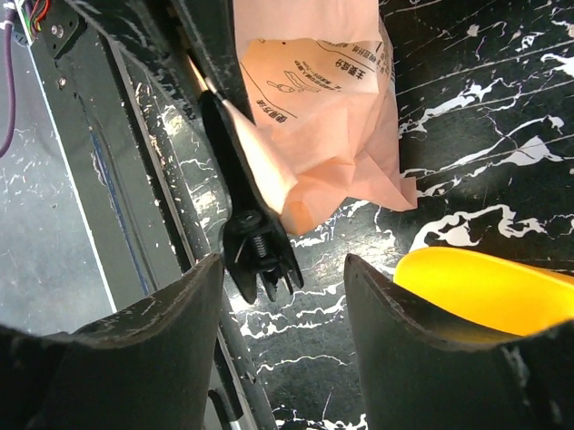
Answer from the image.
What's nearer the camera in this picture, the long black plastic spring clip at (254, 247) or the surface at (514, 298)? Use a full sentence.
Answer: In the comparison between the long black plastic spring clip at (254, 247) and the surface at (514, 298), the closer to the camera is the long black plastic spring clip at (254, 247).
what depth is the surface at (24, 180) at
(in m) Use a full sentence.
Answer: The camera sees the surface at (24, 180) at a depth of 0.491 meters.
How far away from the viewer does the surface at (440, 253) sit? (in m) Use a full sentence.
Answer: The photo places the surface at (440, 253) at a depth of 0.179 meters.
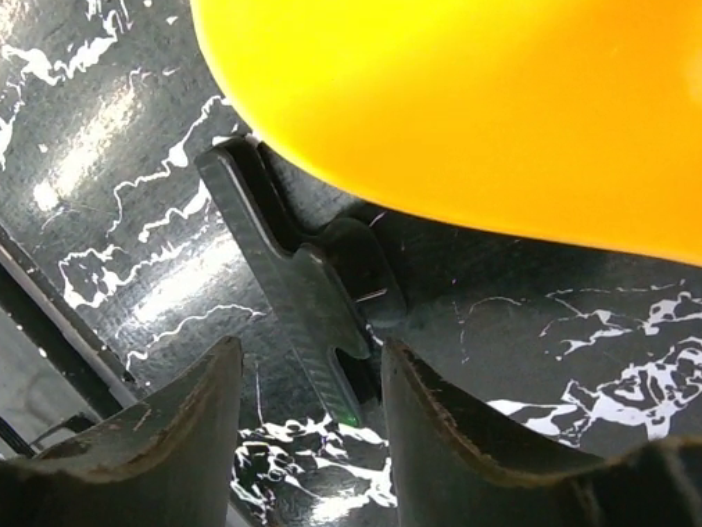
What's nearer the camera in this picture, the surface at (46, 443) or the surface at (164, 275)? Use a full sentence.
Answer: In the comparison between the surface at (46, 443) and the surface at (164, 275), the closer to the camera is the surface at (164, 275).
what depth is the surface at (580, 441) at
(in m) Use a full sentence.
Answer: The camera sees the surface at (580, 441) at a depth of 0.163 meters.
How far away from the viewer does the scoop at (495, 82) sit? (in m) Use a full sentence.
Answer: The photo places the scoop at (495, 82) at a depth of 0.098 meters.
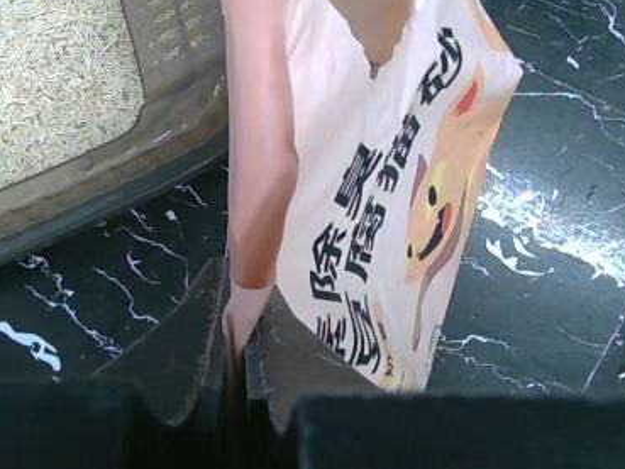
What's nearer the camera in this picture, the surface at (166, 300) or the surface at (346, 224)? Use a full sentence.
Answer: In the comparison between the surface at (166, 300) and the surface at (346, 224), the closer to the camera is the surface at (346, 224).
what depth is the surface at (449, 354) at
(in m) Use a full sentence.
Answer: The camera sees the surface at (449, 354) at a depth of 0.397 meters.
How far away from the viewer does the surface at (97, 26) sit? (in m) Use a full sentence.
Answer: The photo places the surface at (97, 26) at a depth of 0.388 meters.
